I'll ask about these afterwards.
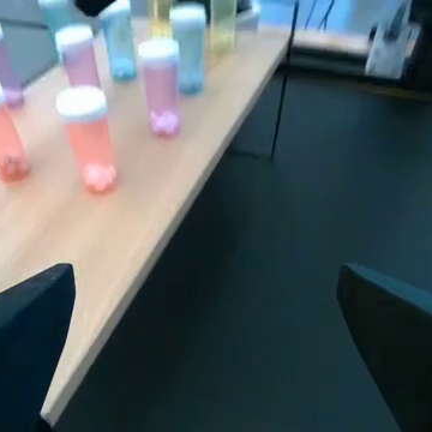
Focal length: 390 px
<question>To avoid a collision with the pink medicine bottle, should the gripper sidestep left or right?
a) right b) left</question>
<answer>a) right</answer>
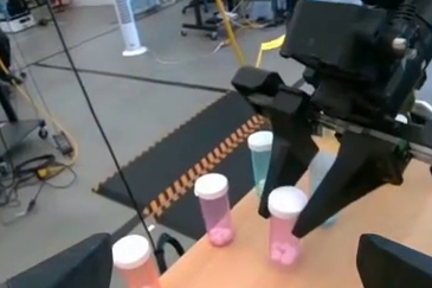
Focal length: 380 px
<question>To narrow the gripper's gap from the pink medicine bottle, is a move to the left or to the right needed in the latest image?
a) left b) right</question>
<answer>b) right</answer>
